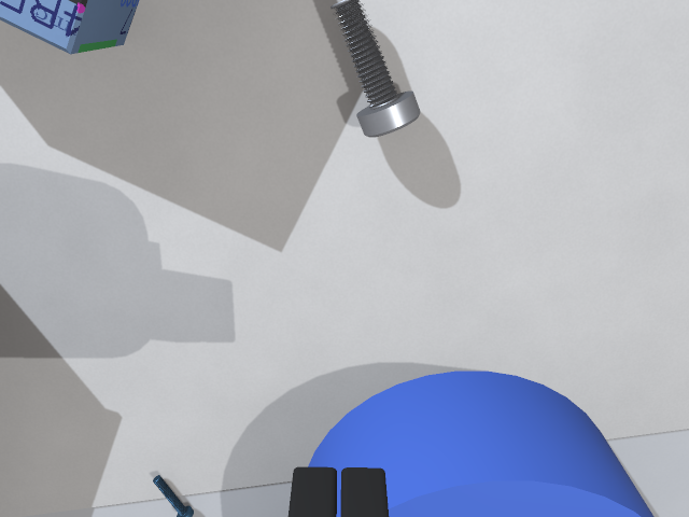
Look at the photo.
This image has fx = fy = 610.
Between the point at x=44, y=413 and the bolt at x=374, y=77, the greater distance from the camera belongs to the point at x=44, y=413.
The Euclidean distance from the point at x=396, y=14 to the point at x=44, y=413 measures 16.0 cm.
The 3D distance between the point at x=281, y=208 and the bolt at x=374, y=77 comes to 4.5 cm.
